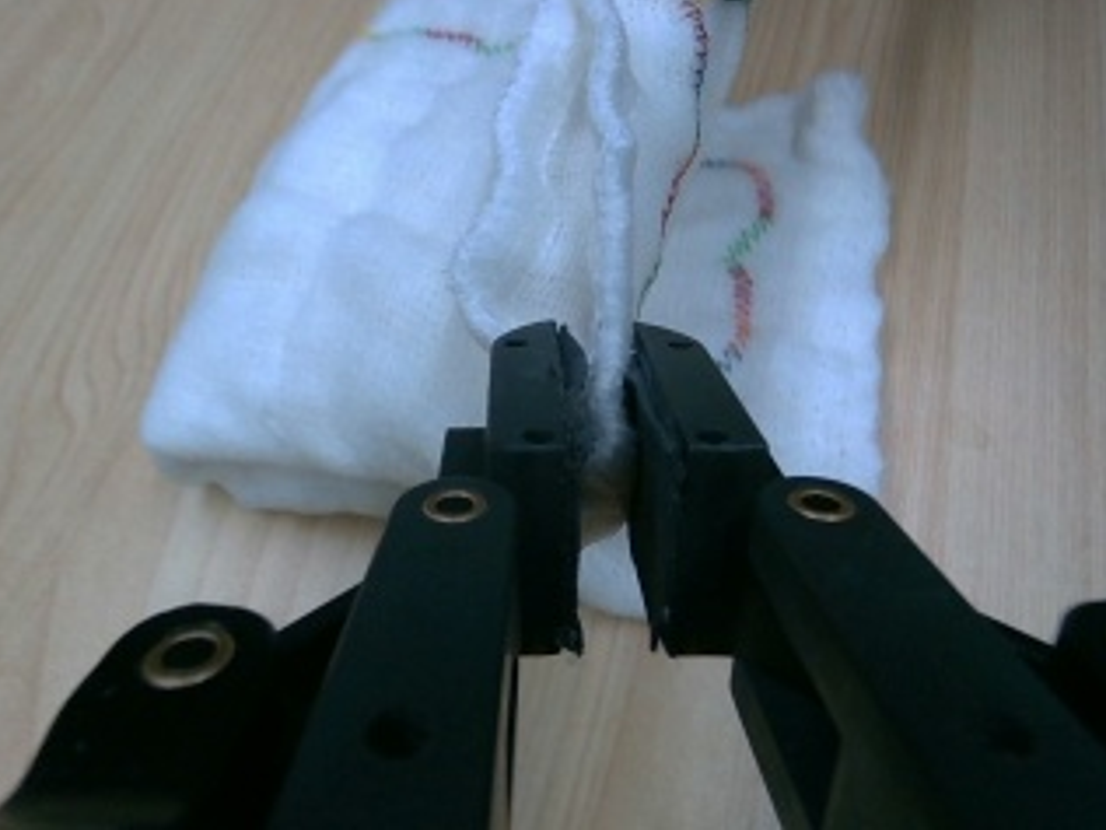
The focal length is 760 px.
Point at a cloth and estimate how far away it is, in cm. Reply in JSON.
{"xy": [516, 176], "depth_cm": 10.3}
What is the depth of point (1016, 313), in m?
0.169
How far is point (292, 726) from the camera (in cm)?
6.2
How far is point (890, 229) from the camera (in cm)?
18.3
